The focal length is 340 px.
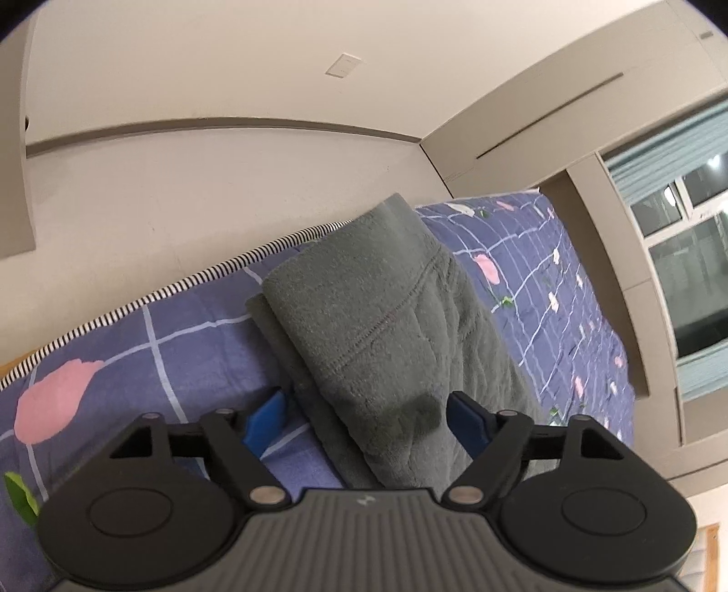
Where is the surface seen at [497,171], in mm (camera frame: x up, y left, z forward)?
(736, -665, 1524)

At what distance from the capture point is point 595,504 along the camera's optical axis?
0.048 meters

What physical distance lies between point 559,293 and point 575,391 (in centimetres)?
21.3

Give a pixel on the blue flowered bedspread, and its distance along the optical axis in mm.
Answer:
[150,360], 113 mm

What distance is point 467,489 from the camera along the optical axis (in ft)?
0.203

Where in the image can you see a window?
(682, 255)

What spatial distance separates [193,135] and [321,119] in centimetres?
51.0

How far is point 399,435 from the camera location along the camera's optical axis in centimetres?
14.4

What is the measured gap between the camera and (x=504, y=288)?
364mm

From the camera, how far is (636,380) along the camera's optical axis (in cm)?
147.1

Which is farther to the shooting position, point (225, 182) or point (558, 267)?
point (225, 182)

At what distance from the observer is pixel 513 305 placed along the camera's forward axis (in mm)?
372

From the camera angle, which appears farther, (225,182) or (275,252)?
(225,182)

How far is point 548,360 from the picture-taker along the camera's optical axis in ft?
1.373

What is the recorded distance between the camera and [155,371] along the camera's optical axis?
11.2cm

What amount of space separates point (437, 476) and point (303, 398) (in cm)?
8.0

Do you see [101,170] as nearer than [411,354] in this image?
No

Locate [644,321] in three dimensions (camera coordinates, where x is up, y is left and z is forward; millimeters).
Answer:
(-28, -1423, 1310)

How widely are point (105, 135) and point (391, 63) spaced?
91.2 centimetres
